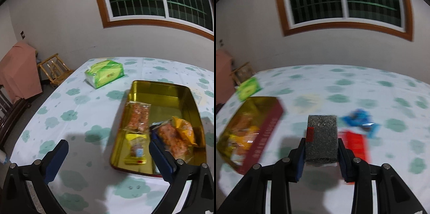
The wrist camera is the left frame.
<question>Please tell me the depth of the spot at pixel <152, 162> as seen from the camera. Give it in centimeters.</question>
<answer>16.0cm</answer>
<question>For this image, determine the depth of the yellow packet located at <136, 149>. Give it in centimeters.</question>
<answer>16.7cm</answer>
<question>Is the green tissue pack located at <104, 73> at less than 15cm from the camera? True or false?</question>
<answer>false</answer>
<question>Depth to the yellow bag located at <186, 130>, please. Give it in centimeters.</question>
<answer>14.4cm</answer>
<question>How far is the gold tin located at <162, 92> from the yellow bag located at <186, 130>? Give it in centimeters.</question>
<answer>15.2cm</answer>
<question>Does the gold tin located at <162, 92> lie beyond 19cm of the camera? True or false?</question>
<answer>true</answer>
